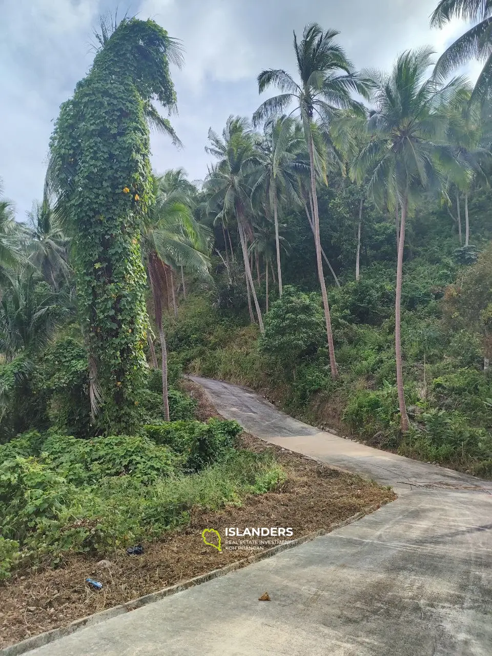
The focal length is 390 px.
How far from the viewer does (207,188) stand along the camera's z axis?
24922mm

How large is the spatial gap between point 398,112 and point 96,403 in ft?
37.1

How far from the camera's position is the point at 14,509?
4395mm

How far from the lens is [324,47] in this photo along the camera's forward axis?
1457 centimetres

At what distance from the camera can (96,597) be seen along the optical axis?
10.3 ft

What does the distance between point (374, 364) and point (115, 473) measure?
432 inches

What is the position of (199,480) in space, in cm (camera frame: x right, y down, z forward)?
(-72, 237, 602)

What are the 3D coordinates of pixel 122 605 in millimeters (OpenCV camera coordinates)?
(-958, 2154, 3018)

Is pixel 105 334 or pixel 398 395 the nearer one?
pixel 105 334

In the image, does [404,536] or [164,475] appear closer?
[404,536]

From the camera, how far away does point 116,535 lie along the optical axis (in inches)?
162

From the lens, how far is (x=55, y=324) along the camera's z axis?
1267cm

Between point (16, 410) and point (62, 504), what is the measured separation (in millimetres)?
8656

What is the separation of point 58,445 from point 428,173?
1265cm

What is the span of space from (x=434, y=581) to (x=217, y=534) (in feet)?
7.46

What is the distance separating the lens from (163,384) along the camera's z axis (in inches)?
532

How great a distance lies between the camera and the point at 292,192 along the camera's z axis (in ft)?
75.5

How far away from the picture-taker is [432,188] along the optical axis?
12.5m

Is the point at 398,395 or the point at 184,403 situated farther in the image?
the point at 184,403

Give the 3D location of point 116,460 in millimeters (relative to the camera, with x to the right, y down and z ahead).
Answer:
(-2307, 2352, 6891)

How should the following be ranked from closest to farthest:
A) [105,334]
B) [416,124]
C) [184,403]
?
[105,334] → [416,124] → [184,403]

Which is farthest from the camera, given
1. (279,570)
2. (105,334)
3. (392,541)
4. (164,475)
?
(105,334)

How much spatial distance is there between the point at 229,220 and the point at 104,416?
85.7ft
